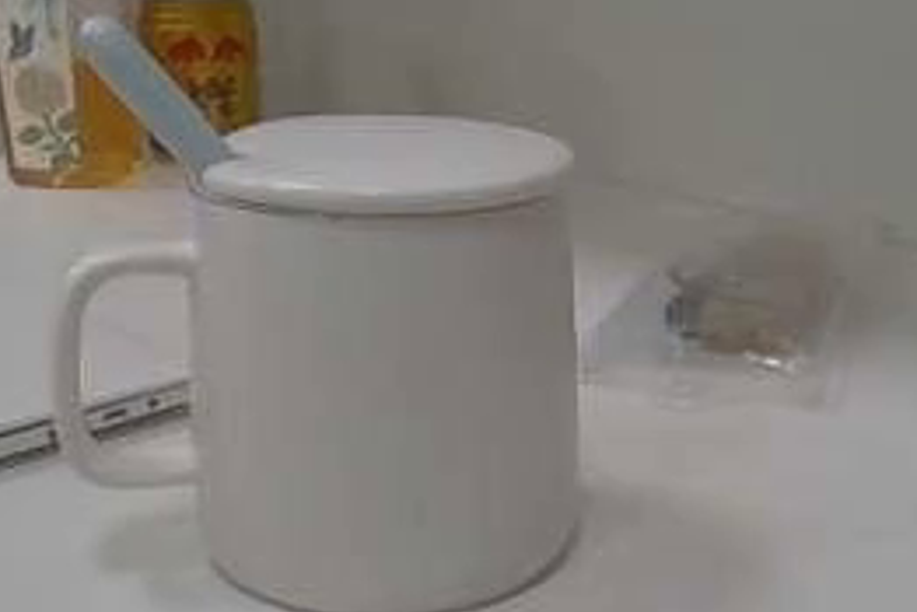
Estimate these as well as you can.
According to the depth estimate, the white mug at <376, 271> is 27.3cm from the camera.
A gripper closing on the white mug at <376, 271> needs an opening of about 11.4cm.
